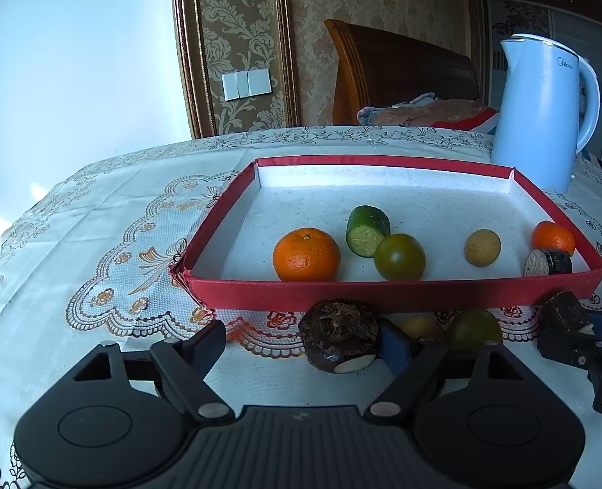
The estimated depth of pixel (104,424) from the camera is 4cm.
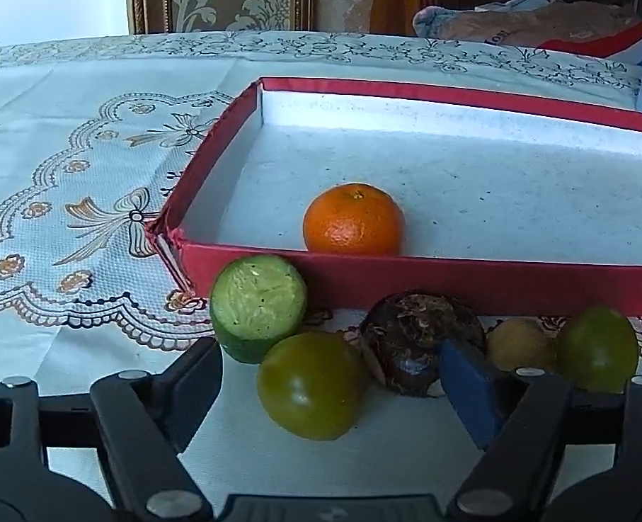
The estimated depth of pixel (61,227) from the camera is 26cm.
